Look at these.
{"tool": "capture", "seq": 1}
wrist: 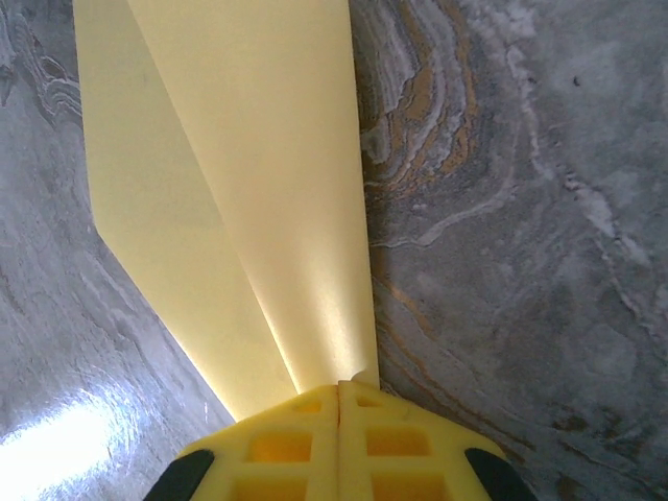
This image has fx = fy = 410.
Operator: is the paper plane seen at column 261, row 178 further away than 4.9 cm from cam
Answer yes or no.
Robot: Yes
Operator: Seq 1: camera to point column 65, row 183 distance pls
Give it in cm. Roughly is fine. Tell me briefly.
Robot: Maybe 15 cm.
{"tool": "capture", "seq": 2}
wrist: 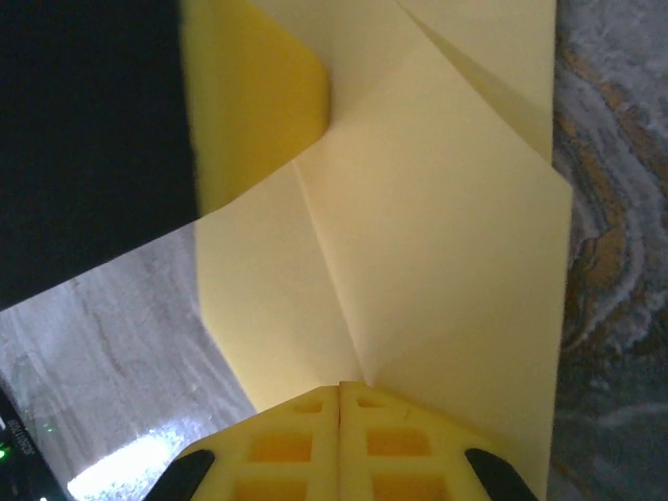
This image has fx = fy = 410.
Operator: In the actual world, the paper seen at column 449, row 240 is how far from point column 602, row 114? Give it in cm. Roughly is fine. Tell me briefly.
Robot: Just about 3 cm.
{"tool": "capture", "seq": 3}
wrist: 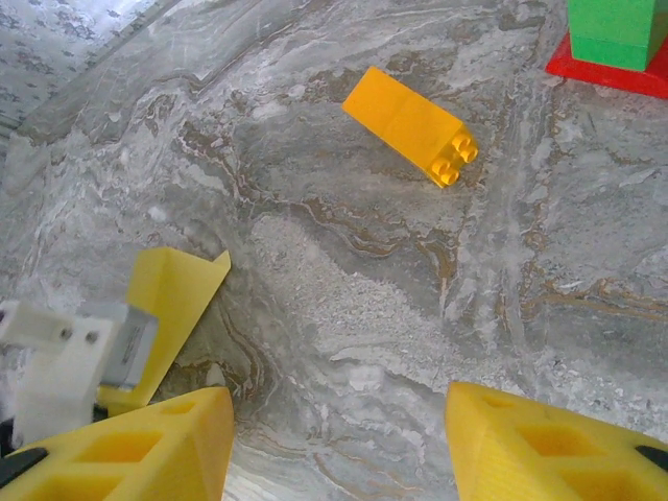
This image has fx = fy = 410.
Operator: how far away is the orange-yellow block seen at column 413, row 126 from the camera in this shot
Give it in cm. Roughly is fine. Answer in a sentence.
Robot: It's 23 cm away.
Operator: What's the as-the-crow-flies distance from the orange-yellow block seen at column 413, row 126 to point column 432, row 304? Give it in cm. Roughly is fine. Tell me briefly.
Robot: Estimated: 10 cm.
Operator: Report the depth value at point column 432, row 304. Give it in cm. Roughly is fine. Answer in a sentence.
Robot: That's 23 cm.
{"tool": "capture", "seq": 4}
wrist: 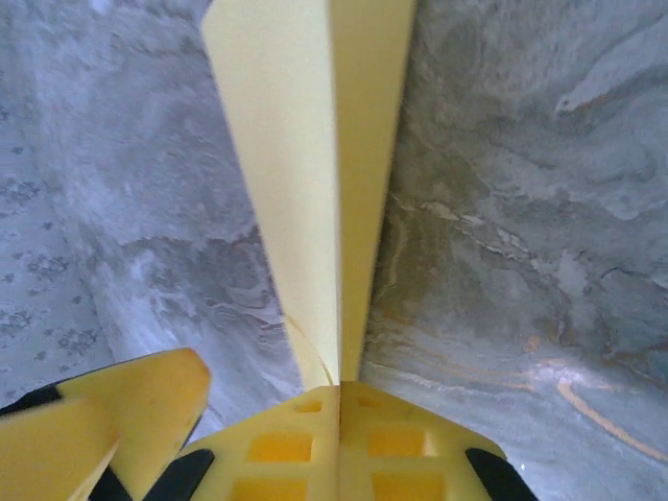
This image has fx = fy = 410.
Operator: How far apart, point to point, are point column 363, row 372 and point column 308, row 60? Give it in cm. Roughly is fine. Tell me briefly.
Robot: Looks like 10 cm.
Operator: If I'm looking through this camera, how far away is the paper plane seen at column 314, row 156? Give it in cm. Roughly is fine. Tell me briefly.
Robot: Maybe 12 cm.
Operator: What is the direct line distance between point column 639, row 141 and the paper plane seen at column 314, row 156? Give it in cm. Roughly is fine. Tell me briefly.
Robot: Close to 8 cm.
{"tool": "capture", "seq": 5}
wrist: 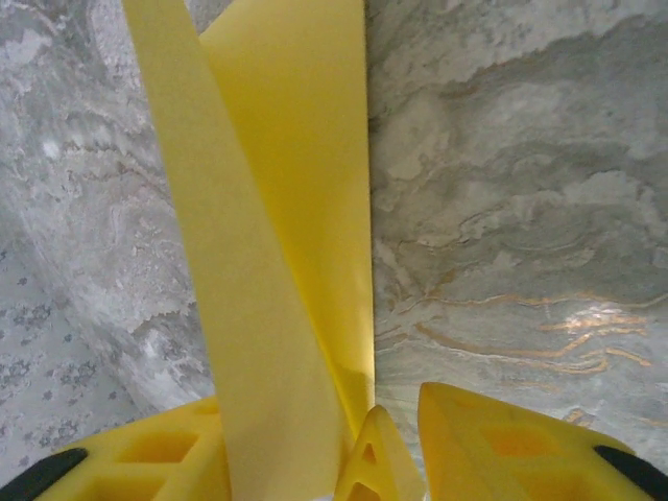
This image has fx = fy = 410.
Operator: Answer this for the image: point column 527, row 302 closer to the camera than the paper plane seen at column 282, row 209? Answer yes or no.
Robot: Yes
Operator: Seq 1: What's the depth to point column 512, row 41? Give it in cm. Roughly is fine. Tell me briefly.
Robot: About 7 cm from the camera.
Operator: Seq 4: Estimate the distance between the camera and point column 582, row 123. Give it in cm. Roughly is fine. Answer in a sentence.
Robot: The camera is 7 cm from point column 582, row 123.
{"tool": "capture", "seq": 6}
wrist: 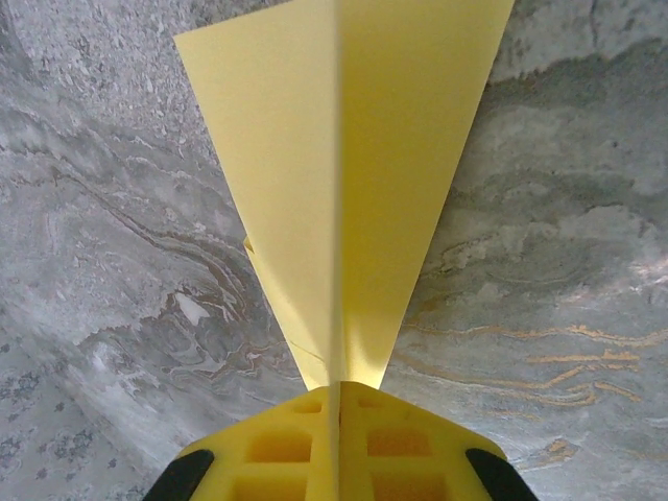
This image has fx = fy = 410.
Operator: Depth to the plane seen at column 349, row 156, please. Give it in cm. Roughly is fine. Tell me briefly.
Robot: Roughly 9 cm.
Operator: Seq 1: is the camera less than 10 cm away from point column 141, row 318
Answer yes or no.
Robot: No
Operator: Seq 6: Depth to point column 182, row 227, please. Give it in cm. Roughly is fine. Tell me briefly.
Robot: Depth: 15 cm.
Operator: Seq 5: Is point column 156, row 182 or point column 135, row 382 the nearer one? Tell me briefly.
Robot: Closer: point column 156, row 182
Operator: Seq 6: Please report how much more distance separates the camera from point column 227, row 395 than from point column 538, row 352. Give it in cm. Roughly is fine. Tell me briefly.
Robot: Estimated 13 cm.
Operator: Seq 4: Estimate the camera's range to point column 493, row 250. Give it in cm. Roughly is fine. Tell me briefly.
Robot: Somewhere near 9 cm.
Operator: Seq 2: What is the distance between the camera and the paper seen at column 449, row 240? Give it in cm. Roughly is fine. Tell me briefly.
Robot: 8 cm from the camera.
